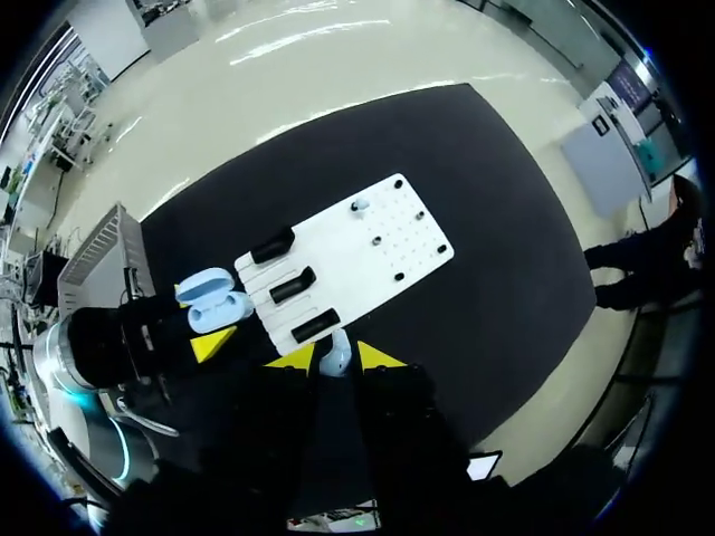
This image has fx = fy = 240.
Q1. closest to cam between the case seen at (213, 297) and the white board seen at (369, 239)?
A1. The case.

